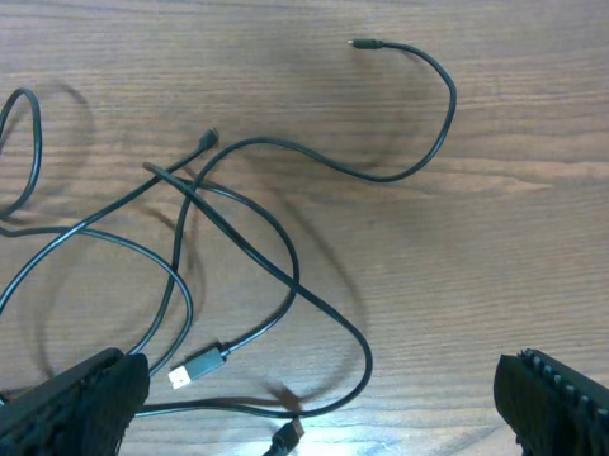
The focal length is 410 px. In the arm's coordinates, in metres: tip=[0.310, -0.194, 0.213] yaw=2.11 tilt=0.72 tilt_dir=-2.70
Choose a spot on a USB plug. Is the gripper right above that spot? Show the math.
USB plug: pixel (197, 371)
Spot straight below the gripper: (297, 349)
Gap right in the picture ≈ -0.072 m
Gap up in the picture ≈ -0.017 m
Picture right, in the arm's axes = (cos(yaw), sin(yaw)) = (cos(2.11), sin(2.11)) = (-0.513, 0.858)
Picture up, in the arm's axes = (-sin(yaw), cos(yaw)) = (-0.858, -0.513)
Move = gap right × picture right + gap up × picture up = -0.072 × (-0.513, 0.858) + (-0.017) × (-0.858, -0.513) = (0.052, -0.053) m
New position = tip + move = (0.310, -0.194) + (0.052, -0.053) = (0.362, -0.247) m
Distance to move = √(0.052² + (-0.053)²) = 0.074 m
Lined up (within 0.02 m)? 0.074 ≥ 0.02, so no
